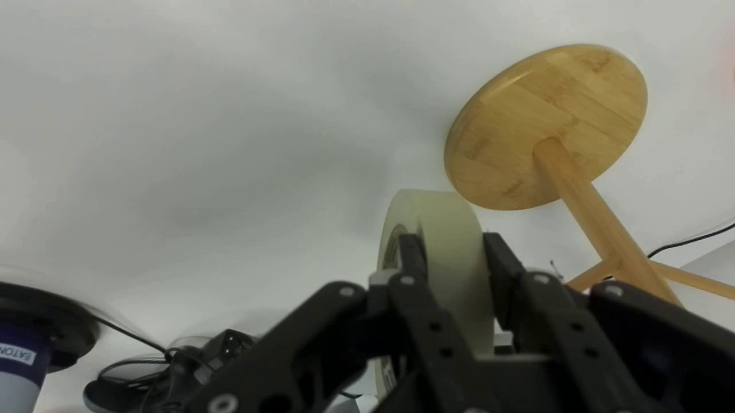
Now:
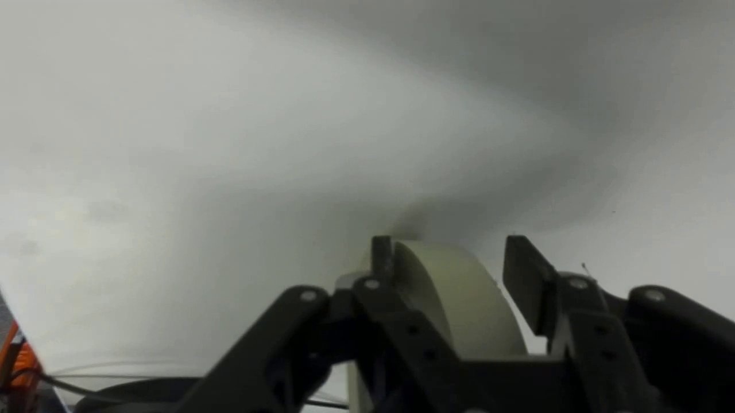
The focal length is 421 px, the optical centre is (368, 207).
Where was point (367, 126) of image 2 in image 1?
[179, 125]
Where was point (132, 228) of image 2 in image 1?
[19, 149]
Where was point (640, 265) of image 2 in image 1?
[344, 248]
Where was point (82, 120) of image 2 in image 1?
[18, 81]
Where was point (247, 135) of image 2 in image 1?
[112, 112]
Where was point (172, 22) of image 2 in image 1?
[88, 53]
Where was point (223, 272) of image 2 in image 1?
[71, 194]
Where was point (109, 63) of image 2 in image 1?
[47, 61]
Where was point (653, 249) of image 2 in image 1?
[348, 238]
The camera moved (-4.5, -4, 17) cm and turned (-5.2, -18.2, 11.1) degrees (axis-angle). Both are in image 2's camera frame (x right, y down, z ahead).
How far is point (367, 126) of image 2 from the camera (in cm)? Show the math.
In image 1: (179, 125)
Lens distortion: small
With the camera's turn undone = (179, 125) rotated by (5.2, 18.2, -11.1) degrees = (307, 117)
Shift in x = 307 - 367 = -60 px
Pixels from centre = 307 - 368 = -61 px
Depth = (focal length * move right - pixels from centre * move ahead) / shift = (421 * (-4.5) - (-61) * 17) / (-60) = (-1894.5 - (-1037)) / (-60) = -857.5 / (-60) = 14.3 cm
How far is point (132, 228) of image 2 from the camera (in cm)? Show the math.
In image 1: (19, 149)
Lens distortion: small
With the camera's turn undone = (19, 149) rotated by (5.2, 18.2, -11.1) degrees = (193, 169)
Shift in x = 193 - 132 = 61 px
Pixels from centre = 193 - 368 = -175 px
Depth = (focal length * move right - pixels from centre * move ahead) / shift = (421 * (-4.5) - (-175) * 17) / 61 = (-1894.5 - (-2975)) / 61 = 1080.5 / 61 = 17.7 cm
